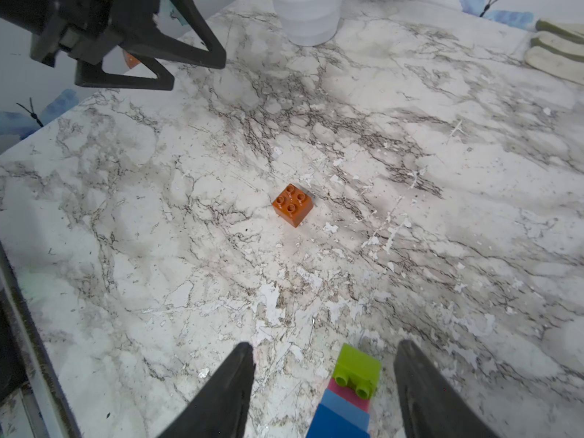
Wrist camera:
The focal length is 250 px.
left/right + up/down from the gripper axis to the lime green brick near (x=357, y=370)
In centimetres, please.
2.7 centimetres to the right / 8.5 centimetres down
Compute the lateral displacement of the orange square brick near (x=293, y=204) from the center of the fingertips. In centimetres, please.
2.8 centimetres to the left
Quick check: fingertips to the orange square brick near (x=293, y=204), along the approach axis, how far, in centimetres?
Approximately 17.5 centimetres
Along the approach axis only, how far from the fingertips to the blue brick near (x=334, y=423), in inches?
Approximately 0.5 inches
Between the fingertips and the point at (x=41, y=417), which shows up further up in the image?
The fingertips
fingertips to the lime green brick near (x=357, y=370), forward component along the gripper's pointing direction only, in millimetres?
Approximately 52 millimetres
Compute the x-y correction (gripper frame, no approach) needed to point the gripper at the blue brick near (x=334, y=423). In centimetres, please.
0.8 centimetres to the right / 7.0 centimetres down
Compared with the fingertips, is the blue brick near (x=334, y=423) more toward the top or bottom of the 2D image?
Bottom
